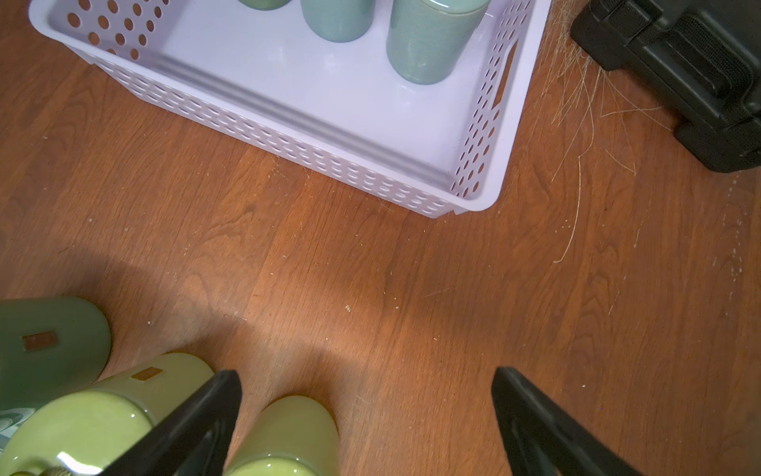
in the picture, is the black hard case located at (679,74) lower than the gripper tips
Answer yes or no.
No
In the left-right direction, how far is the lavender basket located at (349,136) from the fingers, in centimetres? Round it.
2 cm left
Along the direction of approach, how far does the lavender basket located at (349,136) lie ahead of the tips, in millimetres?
Around 216 mm
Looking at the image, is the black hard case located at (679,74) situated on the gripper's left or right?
Right
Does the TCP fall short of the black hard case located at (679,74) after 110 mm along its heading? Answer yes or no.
Yes
